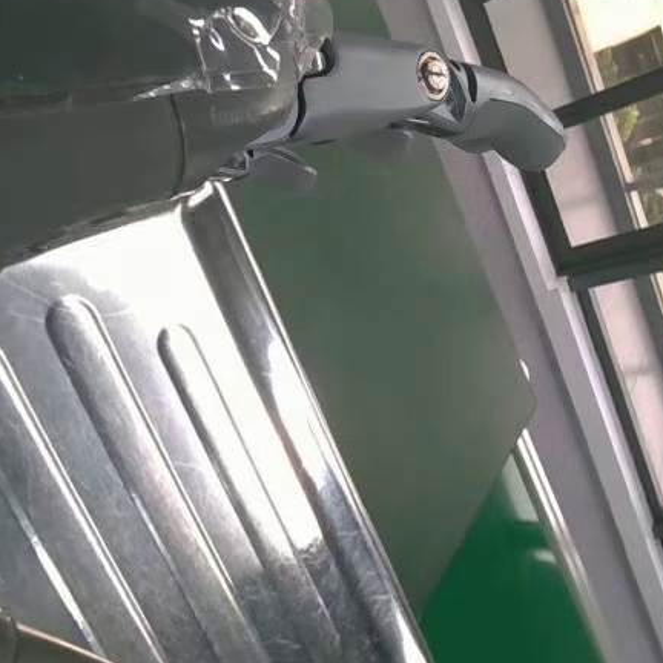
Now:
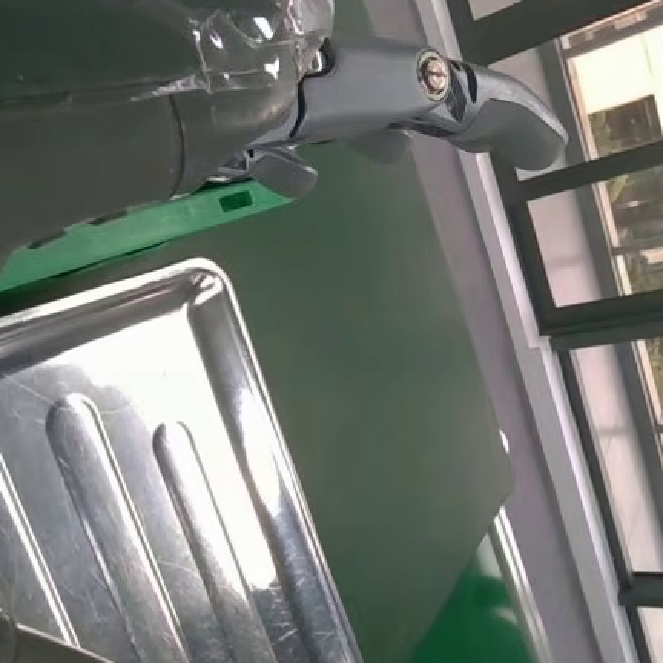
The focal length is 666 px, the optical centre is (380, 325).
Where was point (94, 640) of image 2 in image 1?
[115, 536]
